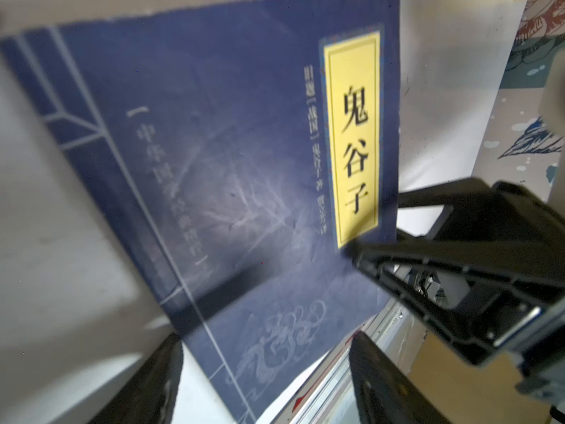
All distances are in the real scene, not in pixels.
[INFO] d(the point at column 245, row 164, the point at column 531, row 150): 74 cm
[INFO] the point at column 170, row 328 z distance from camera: 9 cm
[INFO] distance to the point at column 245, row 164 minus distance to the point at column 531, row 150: -48 cm
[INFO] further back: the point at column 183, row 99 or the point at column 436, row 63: The point at column 436, row 63
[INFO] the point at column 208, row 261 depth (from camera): 9 cm
